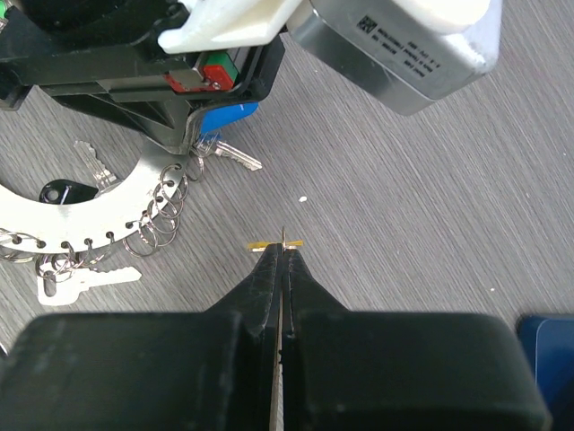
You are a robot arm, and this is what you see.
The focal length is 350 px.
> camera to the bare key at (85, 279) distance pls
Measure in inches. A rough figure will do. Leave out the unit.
8
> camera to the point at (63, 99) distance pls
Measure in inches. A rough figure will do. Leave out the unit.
6
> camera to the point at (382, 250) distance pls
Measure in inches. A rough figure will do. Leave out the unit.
10
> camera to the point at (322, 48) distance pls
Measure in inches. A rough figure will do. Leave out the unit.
3
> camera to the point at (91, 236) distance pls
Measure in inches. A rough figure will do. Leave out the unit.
8
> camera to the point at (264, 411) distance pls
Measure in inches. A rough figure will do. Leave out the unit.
3
